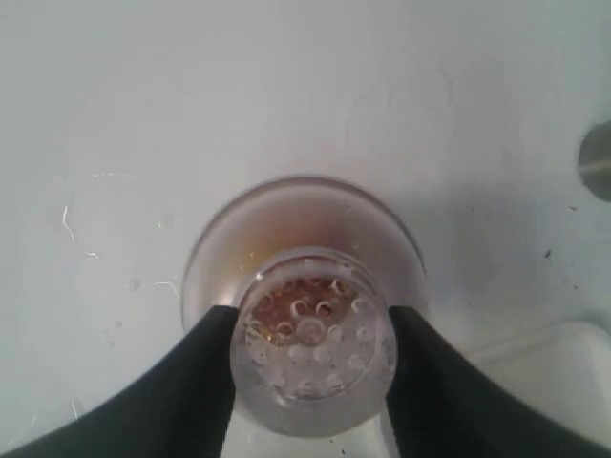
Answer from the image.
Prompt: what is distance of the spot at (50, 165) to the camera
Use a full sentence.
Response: In camera coordinates, the spot at (50, 165) has a depth of 31.4 cm.

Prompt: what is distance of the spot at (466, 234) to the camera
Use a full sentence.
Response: In camera coordinates, the spot at (466, 234) has a depth of 33.6 cm.

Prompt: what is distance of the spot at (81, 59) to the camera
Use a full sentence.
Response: In camera coordinates, the spot at (81, 59) has a depth of 32.1 cm.

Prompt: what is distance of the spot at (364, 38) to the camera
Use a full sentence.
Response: In camera coordinates, the spot at (364, 38) has a depth of 34.0 cm.

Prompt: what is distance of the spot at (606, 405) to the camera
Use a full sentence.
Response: In camera coordinates, the spot at (606, 405) has a depth of 33.1 cm.

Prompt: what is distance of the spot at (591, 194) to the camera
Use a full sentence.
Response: In camera coordinates, the spot at (591, 194) has a depth of 34.7 cm.

